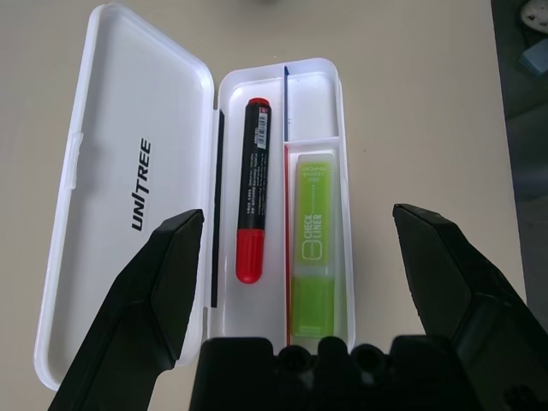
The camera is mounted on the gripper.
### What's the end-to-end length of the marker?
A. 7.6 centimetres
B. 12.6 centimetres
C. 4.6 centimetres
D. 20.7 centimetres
B. 12.6 centimetres

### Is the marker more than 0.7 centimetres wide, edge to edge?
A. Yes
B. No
A. Yes

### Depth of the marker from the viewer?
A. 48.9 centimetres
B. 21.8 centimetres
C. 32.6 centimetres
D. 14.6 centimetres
B. 21.8 centimetres

